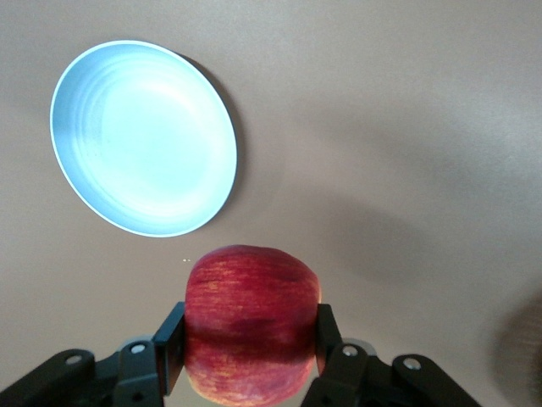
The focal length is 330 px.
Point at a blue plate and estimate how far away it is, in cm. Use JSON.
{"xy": [141, 129], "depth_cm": 34.5}
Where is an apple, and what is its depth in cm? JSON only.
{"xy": [252, 298], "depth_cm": 13.2}
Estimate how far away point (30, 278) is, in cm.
45.9
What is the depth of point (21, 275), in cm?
45.8
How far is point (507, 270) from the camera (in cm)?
35.2
